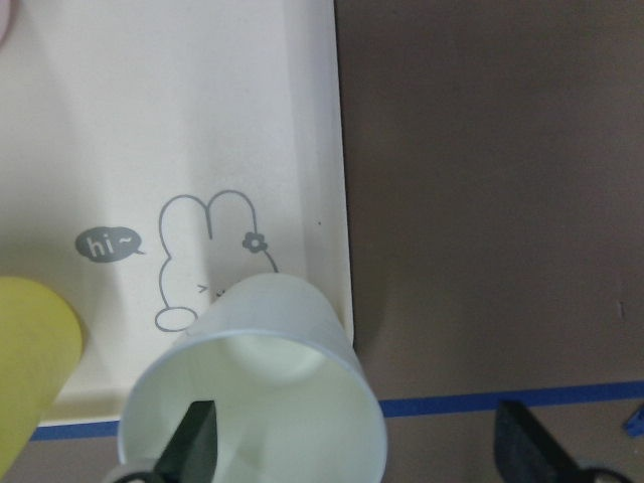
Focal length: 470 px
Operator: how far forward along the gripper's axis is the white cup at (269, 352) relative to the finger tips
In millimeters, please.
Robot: 58 millimeters more.
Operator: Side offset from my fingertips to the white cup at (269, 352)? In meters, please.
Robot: 0.039 meters to the left, approximately.
